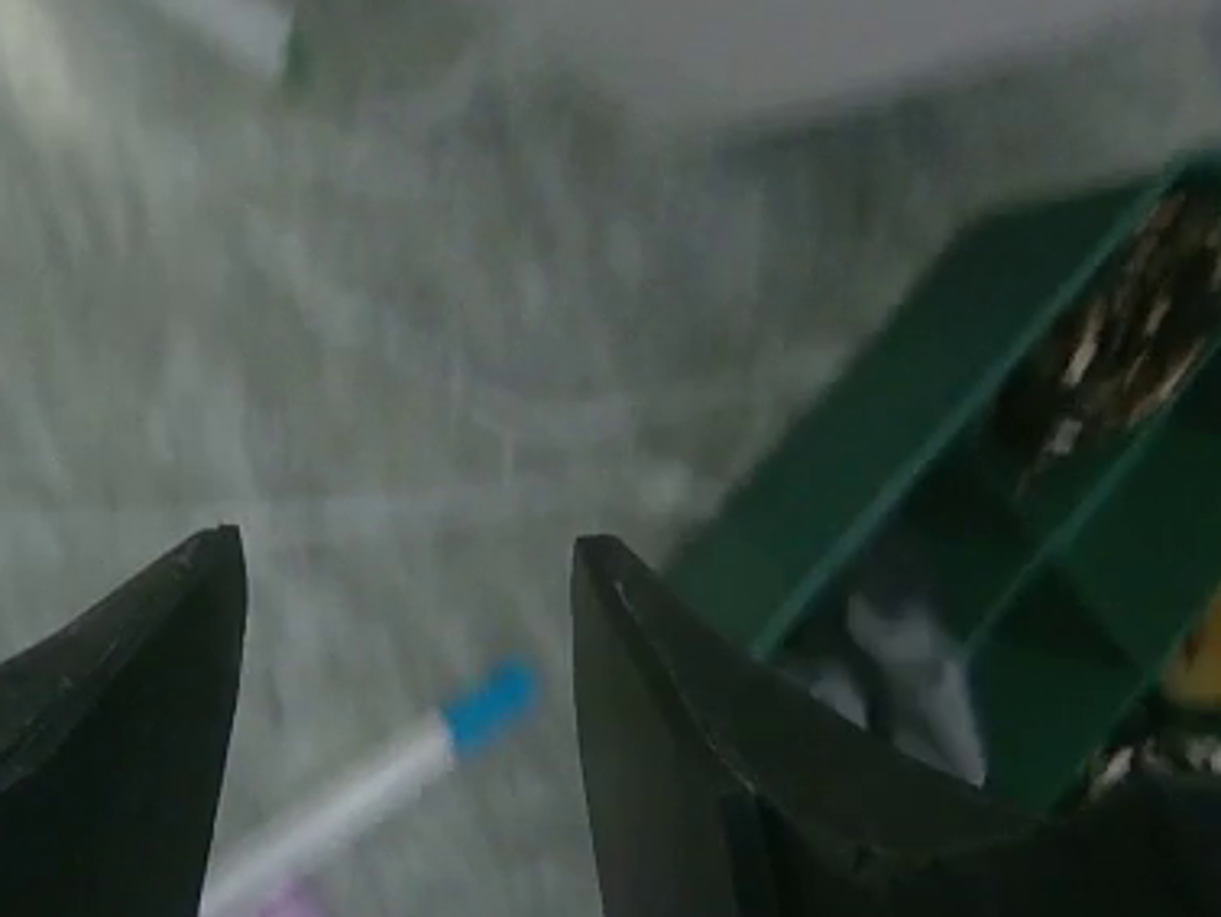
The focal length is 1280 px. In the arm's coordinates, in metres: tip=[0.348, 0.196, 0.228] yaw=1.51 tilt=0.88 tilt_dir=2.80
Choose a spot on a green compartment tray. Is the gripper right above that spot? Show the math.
Green compartment tray: pixel (1151, 555)
Going straight down, the gripper lands at: (185, 440)
Gap right in the image ≈ 0.312 m
Gap up in the image ≈ -0.042 m
Image right, in the arm's axes = (cos(yaw), sin(yaw)) = (cos(1.51), sin(1.51)) = (0.061, 0.998)
Image up, in the arm's axes = (-sin(yaw), cos(yaw)) = (-0.998, 0.061)
Move = gap right × image right + gap up × image up = 0.312 × (0.061, 0.998) + (-0.042) × (-0.998, 0.061) = (0.061, 0.309) m
Target = tip + move = (0.348, 0.196) + (0.061, 0.309) = (0.409, 0.505) m
Distance to move = √(0.061² + 0.309²) = 0.315 m
Lined up (within 0.02 m)? 0.315 ≥ 0.02, so no
